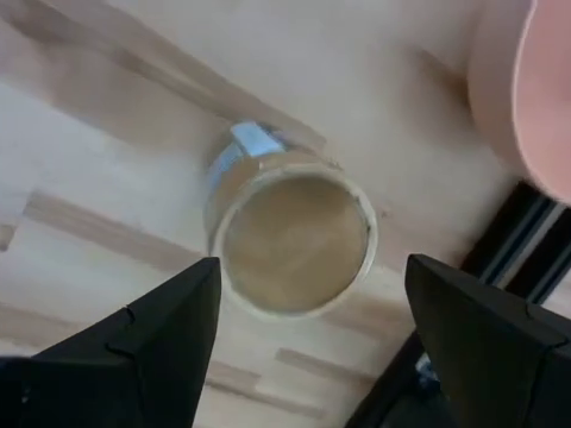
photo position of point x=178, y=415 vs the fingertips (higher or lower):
Lower
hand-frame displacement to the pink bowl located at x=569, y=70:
Right 16.8 cm; up 5.4 cm; forward 16.2 cm
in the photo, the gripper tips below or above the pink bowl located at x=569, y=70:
Below
